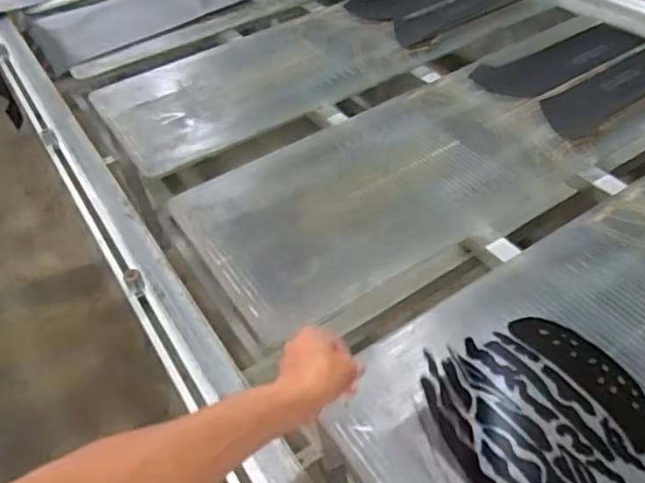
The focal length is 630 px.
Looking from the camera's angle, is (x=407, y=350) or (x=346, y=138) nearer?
(x=407, y=350)

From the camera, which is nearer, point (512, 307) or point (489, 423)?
point (489, 423)

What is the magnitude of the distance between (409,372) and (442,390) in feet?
0.159

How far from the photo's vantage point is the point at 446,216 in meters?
1.044

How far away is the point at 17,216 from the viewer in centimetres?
220.3

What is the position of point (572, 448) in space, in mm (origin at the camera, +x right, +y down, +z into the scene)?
(292, 239, 735)

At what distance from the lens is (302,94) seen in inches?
52.85

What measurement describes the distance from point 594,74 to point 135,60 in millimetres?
1045

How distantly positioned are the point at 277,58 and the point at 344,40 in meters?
0.168

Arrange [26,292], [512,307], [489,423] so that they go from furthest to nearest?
[26,292]
[512,307]
[489,423]

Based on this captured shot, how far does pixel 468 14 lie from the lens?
5.039 ft

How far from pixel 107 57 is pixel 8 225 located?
0.979 meters

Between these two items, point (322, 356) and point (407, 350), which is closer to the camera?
point (322, 356)

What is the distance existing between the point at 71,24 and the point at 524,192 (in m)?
1.290

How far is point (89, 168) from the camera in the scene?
129.2cm

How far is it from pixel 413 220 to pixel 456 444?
39.6 centimetres

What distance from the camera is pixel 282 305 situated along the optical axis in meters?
0.953

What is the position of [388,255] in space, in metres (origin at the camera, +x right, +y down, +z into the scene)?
(0.107, 0.019, 0.996)

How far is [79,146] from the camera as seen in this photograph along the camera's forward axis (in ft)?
4.349

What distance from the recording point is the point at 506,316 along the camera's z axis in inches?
34.37

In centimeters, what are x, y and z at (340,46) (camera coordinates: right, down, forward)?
(4.6, -46.8, 147.3)

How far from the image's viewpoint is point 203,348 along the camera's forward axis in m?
0.935

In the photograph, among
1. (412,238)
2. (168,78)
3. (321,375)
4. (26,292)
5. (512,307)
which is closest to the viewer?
(321,375)
